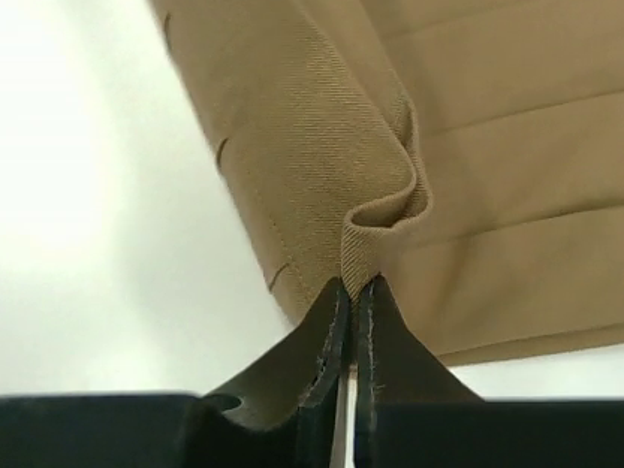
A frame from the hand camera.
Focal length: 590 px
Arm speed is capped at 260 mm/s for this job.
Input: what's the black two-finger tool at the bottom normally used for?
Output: It's used for grasping and holding objects.
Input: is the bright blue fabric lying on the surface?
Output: fabric's brown, not blue
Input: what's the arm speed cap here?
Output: 260 mm/s
Input: What's the distance to the surface at column 18, row 368 from the camera position in inches?
Output: 10.7 inches.
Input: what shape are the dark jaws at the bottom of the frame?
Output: They are wedge-like, tapering to narrow tips.
Input: In this image, which is closer: the surface at column 183, row 322 or the spot seen at column 374, row 223?
Output: The spot seen at column 374, row 223.
